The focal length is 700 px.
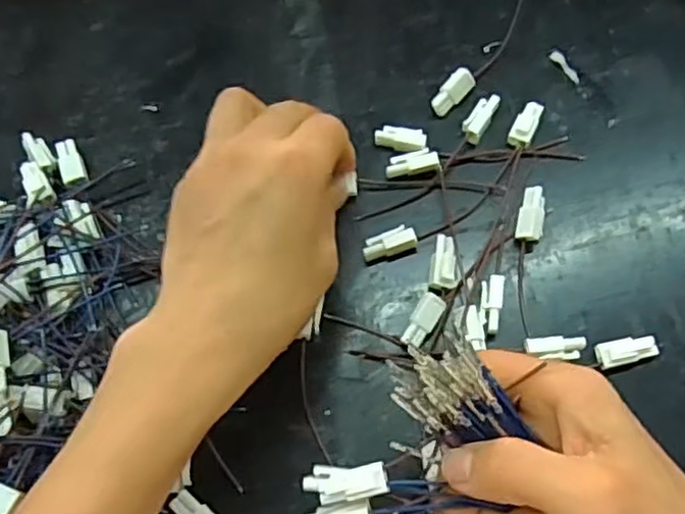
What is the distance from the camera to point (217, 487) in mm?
293

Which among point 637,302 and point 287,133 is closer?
point 287,133

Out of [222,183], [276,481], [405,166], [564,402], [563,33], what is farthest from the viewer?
[563,33]

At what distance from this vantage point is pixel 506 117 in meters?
0.349

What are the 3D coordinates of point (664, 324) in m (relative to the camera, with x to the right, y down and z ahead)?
(0.143, 0.030, 0.303)

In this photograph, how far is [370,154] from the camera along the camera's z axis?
0.347m

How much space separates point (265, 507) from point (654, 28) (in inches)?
12.16

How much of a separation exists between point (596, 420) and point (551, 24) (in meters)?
0.231

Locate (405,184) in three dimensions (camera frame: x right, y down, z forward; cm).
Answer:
(3.1, -3.6, 34.1)

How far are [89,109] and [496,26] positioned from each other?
0.221 metres

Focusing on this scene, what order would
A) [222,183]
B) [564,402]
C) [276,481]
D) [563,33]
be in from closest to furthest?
1. [564,402]
2. [222,183]
3. [276,481]
4. [563,33]

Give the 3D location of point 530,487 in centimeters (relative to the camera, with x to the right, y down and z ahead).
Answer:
(5.8, 7.1, 21.3)

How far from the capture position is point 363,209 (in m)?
0.337

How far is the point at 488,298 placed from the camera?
30.7 cm

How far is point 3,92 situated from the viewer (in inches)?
15.36

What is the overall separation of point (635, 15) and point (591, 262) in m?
0.149

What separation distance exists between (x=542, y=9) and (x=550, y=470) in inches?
10.31

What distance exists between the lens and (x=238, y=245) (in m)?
0.251

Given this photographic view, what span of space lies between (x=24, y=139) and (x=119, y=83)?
5.7 cm

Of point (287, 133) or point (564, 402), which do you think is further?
point (287, 133)

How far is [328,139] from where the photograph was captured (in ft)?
0.917

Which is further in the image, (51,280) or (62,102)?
(62,102)

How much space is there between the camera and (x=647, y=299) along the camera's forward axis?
1.007 feet
